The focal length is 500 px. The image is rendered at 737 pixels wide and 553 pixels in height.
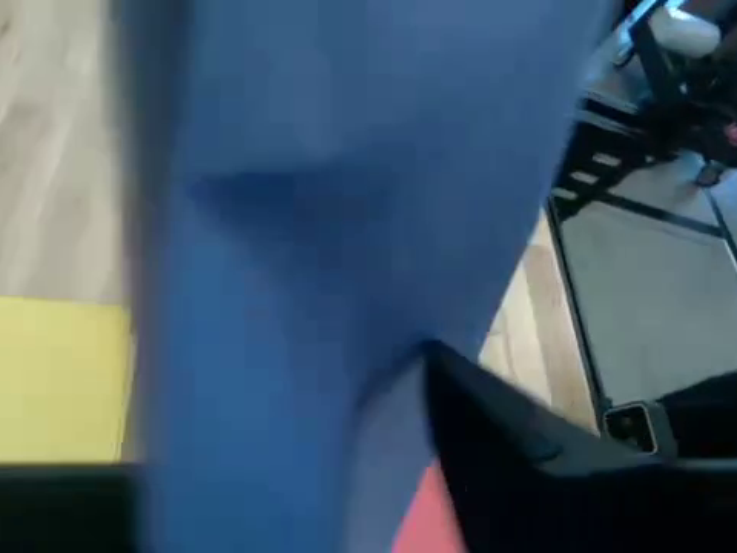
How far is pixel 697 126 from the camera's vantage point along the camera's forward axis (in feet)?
2.35

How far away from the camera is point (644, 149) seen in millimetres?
735

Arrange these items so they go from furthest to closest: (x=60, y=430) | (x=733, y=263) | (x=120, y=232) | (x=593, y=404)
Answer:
(x=733, y=263) → (x=593, y=404) → (x=120, y=232) → (x=60, y=430)

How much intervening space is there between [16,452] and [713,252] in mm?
2609

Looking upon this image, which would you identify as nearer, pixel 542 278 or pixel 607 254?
pixel 542 278

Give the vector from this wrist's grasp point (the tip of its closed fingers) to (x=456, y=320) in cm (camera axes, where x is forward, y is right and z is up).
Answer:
(0.5, 1.5, 1.0)

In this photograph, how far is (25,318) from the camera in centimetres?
30.4

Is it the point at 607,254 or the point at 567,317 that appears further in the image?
the point at 607,254

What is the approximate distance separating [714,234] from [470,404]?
2.73 meters

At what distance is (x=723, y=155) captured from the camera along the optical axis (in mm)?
2256

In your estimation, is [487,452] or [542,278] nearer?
[487,452]

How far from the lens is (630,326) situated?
1753 millimetres

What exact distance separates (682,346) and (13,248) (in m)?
2.06

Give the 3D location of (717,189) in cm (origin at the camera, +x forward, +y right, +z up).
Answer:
(253.8, 173.7, 43.2)

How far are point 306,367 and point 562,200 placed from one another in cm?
80.8

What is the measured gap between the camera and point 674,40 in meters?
2.35

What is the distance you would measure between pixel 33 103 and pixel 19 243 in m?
0.13

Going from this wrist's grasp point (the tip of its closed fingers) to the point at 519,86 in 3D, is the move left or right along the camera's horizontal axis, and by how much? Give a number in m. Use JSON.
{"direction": "right", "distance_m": 0.023}

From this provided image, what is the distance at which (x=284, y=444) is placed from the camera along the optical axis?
0.204 ft

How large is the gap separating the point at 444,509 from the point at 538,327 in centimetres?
21.1

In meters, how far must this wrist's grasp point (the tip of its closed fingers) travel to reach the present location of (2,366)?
0.29

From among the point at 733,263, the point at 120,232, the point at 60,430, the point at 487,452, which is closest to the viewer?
the point at 487,452

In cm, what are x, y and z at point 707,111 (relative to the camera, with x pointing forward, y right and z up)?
(69.8, 46.3, 22.6)

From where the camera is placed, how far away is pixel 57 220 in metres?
0.34

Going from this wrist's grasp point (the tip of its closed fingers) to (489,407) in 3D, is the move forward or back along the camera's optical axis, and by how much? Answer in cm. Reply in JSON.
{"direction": "back", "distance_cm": 3.6}

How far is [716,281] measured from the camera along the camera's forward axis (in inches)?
83.77

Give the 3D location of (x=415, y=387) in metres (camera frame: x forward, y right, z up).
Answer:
(0.118, 0.011, -0.026)
